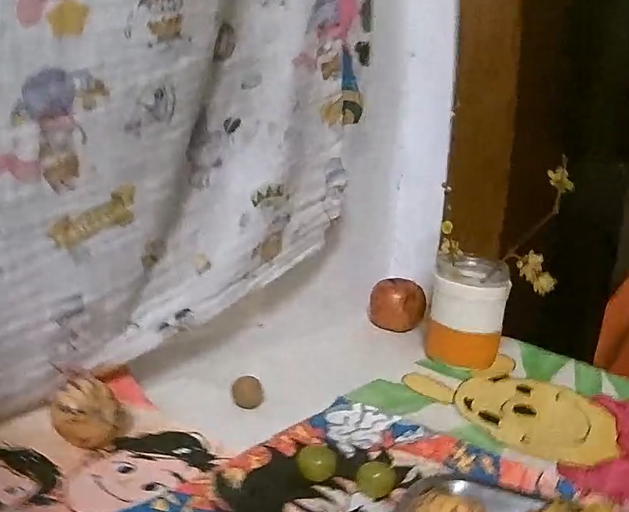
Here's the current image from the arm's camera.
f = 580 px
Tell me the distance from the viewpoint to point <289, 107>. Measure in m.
It's 0.519 m away.
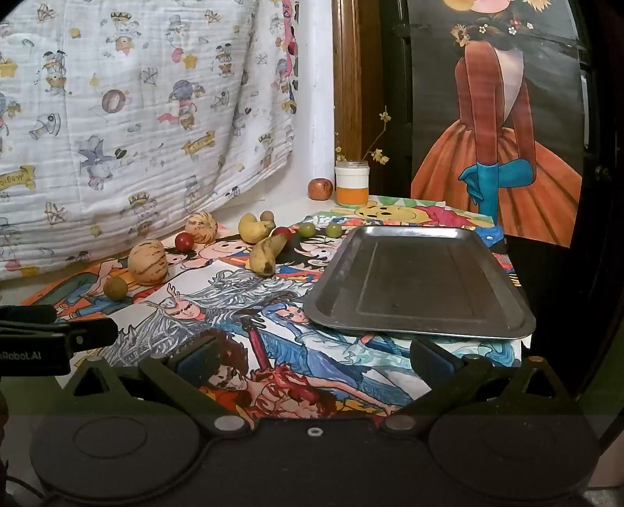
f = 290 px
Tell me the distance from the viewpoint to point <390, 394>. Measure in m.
It's 0.168 m away.
